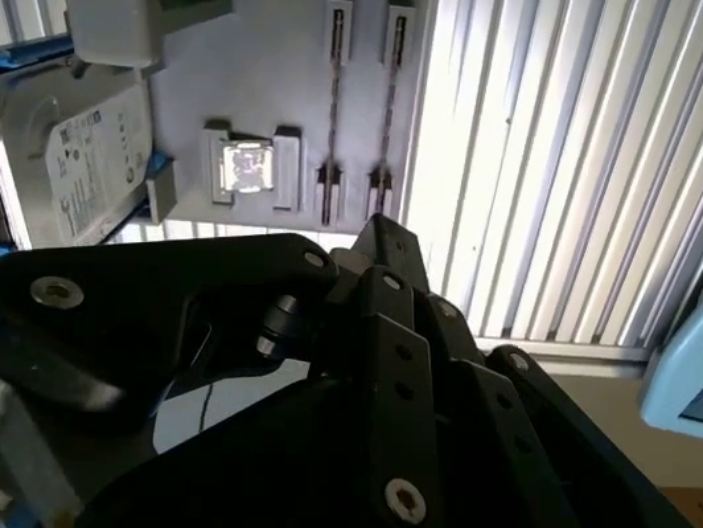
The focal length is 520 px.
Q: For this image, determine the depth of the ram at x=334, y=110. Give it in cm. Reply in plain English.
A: Depth: 33.9 centimeters.
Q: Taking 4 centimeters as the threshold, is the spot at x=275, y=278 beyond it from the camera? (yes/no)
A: Yes.
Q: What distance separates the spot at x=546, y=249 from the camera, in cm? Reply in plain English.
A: I'd estimate 39.7 centimeters.
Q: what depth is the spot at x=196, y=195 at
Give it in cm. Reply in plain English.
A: The camera is 37.3 centimeters from the spot at x=196, y=195.
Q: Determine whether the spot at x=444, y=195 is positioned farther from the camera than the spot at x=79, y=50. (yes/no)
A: Yes.
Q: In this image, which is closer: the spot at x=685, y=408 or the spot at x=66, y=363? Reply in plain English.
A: The spot at x=66, y=363 is in front.
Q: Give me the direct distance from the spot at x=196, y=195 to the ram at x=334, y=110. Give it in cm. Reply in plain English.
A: I'd say 11.6 centimeters.
